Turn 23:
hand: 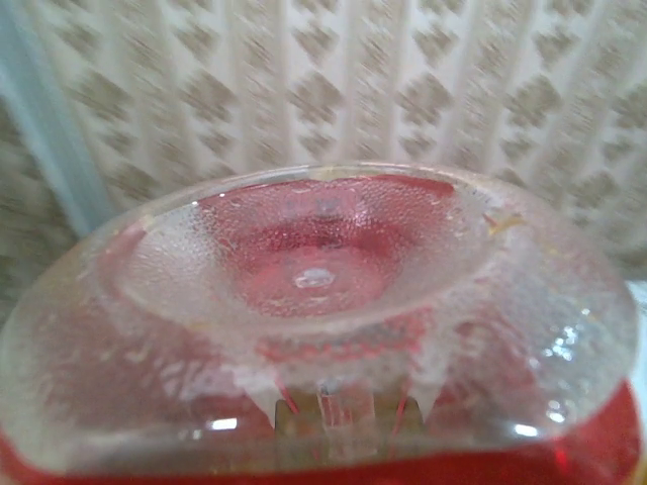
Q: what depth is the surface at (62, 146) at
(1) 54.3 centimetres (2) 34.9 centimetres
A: 1
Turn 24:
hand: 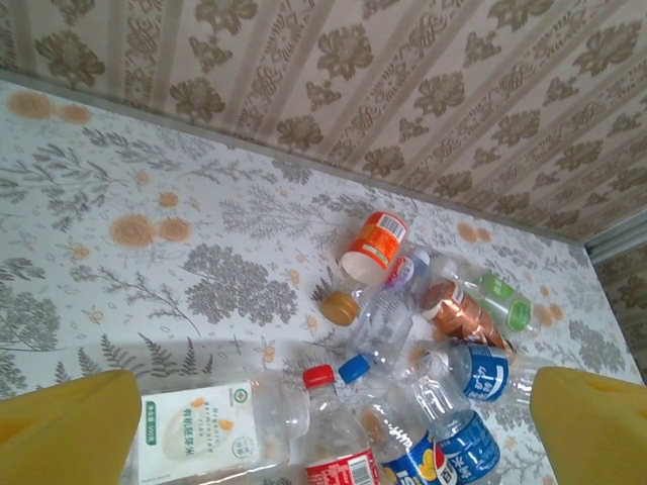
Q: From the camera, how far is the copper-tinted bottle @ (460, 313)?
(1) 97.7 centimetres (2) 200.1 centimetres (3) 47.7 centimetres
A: 3
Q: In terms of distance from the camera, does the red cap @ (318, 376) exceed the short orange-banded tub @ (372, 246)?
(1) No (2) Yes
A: 1
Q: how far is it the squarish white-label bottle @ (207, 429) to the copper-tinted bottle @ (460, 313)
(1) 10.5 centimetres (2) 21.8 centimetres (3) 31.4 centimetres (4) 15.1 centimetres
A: 3
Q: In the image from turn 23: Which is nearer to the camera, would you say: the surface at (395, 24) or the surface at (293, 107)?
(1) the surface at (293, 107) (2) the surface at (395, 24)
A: 2
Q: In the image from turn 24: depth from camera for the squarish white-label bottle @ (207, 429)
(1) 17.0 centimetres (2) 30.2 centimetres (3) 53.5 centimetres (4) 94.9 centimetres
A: 2
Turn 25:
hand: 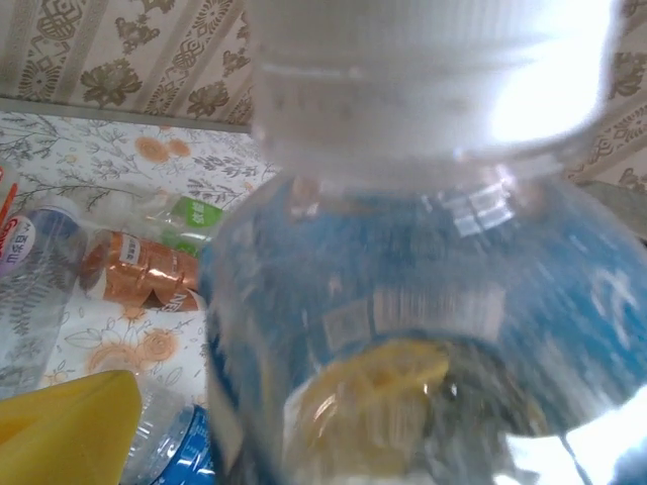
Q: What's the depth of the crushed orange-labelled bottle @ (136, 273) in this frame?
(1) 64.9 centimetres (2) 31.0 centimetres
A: 2
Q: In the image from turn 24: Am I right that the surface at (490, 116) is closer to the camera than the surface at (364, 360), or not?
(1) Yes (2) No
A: 2
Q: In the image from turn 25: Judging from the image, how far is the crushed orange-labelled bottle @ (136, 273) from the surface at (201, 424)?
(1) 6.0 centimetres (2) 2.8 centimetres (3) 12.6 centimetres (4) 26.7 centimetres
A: 3
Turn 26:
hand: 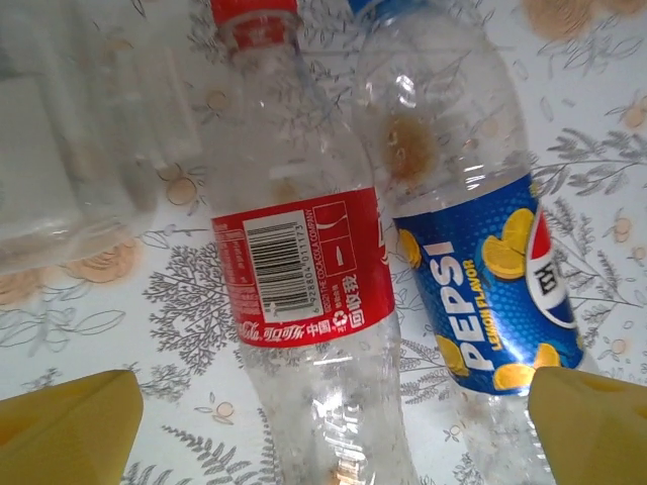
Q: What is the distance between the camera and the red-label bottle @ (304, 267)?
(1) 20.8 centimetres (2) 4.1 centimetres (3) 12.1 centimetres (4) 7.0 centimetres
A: 3
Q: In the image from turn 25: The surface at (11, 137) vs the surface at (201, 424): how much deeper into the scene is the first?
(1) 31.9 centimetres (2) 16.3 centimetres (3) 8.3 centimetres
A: 3
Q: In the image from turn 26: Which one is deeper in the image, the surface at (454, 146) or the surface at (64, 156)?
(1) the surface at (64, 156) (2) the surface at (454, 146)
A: 2
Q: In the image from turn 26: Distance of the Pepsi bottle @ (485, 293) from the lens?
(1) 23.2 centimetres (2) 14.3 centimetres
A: 2
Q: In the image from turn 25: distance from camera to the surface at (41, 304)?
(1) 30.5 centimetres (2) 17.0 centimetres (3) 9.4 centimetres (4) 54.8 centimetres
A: 1
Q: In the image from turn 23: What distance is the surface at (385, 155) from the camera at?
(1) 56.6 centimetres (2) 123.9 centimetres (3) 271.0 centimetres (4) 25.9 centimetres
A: 1
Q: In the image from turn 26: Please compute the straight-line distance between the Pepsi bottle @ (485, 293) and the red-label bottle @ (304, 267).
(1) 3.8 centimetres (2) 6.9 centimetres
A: 2
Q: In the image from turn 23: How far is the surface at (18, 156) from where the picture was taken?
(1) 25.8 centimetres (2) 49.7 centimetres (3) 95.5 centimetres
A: 2
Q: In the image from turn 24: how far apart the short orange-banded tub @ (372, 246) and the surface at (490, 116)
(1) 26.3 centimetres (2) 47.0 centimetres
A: 1
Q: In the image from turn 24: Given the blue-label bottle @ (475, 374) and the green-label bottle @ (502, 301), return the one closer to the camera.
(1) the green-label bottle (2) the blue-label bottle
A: 2
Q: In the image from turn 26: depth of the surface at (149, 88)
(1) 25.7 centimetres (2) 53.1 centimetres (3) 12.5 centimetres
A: 3
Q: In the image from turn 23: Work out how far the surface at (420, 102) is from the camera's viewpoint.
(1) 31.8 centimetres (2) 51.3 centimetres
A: 2
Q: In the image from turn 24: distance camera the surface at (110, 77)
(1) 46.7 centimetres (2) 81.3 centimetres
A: 1
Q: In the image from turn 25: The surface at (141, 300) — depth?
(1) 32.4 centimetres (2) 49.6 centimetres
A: 1
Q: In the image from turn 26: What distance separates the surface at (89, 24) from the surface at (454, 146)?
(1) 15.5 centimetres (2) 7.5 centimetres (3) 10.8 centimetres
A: 1
